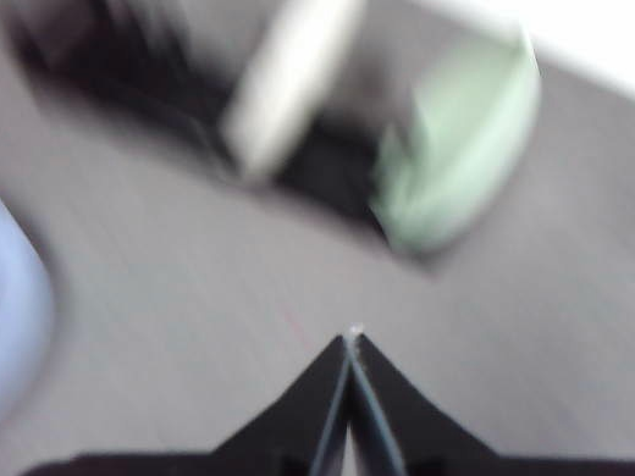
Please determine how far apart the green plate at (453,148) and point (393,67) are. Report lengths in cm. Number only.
24.1
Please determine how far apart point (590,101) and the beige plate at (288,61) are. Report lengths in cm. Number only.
54.0
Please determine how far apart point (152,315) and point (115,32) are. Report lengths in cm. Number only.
28.8
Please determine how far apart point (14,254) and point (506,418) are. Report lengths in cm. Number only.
43.3
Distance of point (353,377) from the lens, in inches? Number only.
4.3
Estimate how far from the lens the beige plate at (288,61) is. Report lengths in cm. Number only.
38.9
